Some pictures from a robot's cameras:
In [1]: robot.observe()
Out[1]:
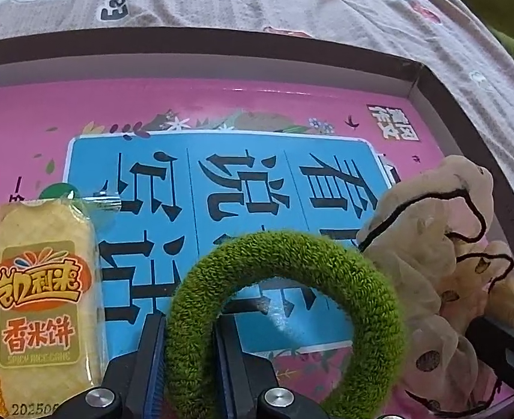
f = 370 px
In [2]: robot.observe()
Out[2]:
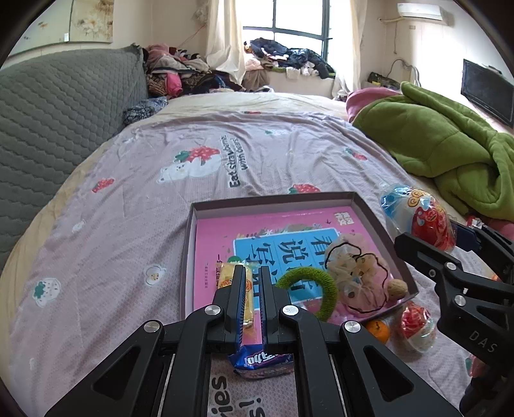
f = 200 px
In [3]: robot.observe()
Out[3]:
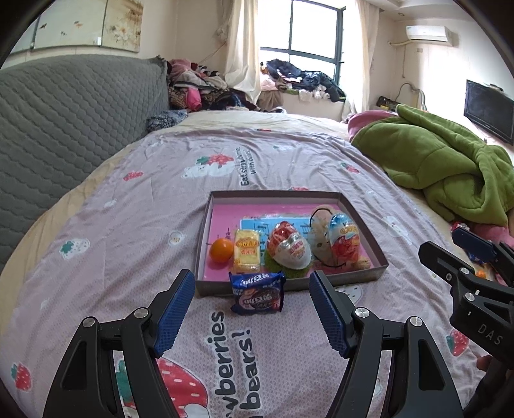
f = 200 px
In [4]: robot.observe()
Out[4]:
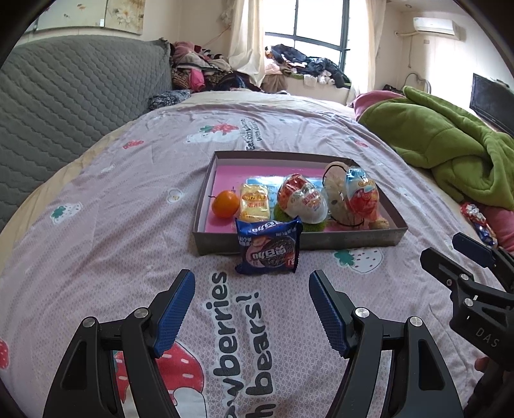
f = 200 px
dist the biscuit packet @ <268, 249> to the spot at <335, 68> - 312.9 cm
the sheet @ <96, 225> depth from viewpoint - 23.2 cm
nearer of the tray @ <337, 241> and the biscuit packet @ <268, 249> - The biscuit packet
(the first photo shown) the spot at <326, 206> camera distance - 17.4 cm
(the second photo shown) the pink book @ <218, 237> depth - 29.5 cm
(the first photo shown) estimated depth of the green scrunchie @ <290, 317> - 13.8 cm
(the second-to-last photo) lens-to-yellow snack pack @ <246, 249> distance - 29.0 cm
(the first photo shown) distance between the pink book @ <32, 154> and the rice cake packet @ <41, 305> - 9.4 cm
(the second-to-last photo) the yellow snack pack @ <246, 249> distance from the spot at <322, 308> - 20.5 cm
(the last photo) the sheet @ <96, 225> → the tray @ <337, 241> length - 34.1 cm
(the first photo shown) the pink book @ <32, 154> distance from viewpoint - 15.4 cm
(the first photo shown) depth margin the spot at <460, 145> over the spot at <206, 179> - 4.9 cm
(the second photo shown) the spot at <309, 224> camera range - 31.5 cm
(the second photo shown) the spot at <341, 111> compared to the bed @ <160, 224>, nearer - The bed @ <160, 224>
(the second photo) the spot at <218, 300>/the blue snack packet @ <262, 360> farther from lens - The blue snack packet @ <262, 360>
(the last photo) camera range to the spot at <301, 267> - 21.2 cm
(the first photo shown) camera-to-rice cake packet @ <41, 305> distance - 9.4 cm
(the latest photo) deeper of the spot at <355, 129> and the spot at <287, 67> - The spot at <287, 67>
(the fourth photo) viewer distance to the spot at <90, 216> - 24.3 cm
